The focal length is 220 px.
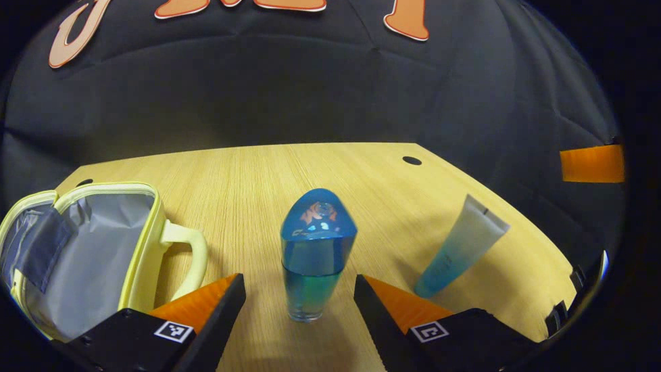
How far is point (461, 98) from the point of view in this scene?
0.66m

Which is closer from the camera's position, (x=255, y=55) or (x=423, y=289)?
(x=423, y=289)

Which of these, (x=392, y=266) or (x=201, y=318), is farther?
(x=392, y=266)

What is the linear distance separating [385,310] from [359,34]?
0.59 metres

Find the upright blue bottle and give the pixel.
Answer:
(316,254)

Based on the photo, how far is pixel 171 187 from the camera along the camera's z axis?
0.32 meters

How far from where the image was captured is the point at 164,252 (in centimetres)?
18.2

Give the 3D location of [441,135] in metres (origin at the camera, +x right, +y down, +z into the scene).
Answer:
(0.418, -0.209, 0.716)

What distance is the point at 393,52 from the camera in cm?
46.6

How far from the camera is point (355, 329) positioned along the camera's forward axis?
6.55 inches

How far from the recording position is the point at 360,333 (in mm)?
163

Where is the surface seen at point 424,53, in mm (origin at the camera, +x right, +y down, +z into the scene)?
(305, -447, 495)

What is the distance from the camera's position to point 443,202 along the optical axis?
0.39m

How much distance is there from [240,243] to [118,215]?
0.20m

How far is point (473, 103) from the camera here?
2.271 feet

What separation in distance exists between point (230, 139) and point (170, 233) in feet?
1.16

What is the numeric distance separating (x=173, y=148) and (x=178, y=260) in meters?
0.38

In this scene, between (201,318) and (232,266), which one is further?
(232,266)

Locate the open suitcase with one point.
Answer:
[84, 254]
